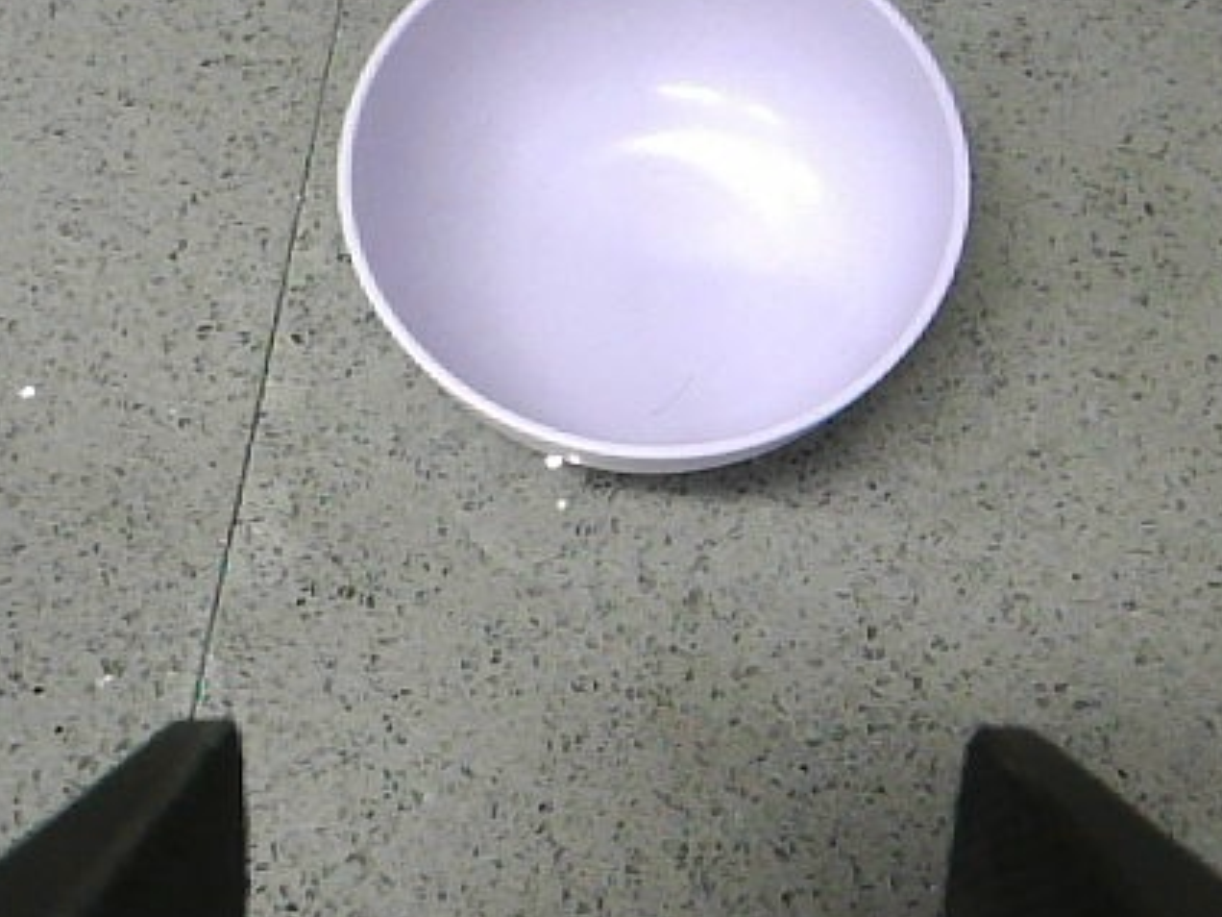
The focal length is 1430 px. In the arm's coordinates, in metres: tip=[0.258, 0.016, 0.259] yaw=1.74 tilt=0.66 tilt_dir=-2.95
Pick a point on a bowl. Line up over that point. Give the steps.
Bowl: pixel (652, 177)
Going straight down, the gripper lands at: (602, 869)
Gap right in the image ≈ 0.009 m
Gap up in the image ≈ 0.166 m
Image right, in the arm's axes = (cos(yaw), sin(yaw)) = (cos(1.74), sin(1.74)) = (-0.168, 0.986)
Image up, in the arm's axes = (-sin(yaw), cos(yaw)) = (-0.986, -0.168)
Move = gap right × image right + gap up × image up = 0.009 × (-0.168, 0.986) + 0.166 × (-0.986, -0.168) = (-0.165, -0.019) m
Goal = tip + move = (0.258, 0.016) + (-0.165, -0.019) = (0.093, -0.003) m
Distance to move = √((-0.165)² + (-0.019)²) = 0.166 m
Lined up to begin with (within 0.02 m)? 0.166 ≥ 0.02, so no
